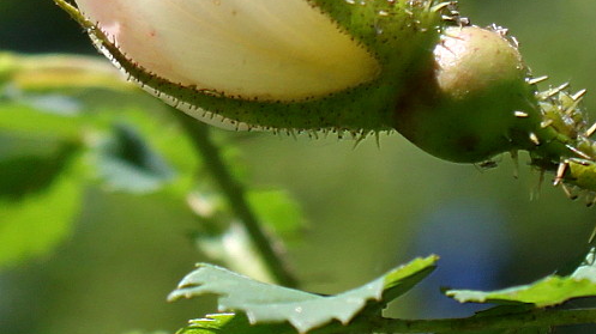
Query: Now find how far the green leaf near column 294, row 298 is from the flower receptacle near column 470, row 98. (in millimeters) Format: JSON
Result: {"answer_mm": 14}
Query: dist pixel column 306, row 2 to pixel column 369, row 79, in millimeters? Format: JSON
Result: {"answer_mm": 5}
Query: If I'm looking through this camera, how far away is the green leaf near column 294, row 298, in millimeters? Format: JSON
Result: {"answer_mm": 81}
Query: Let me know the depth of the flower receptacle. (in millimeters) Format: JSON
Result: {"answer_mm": 88}
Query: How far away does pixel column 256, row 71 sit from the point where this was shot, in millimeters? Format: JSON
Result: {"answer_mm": 88}
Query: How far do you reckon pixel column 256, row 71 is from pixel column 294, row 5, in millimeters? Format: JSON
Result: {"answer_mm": 4}
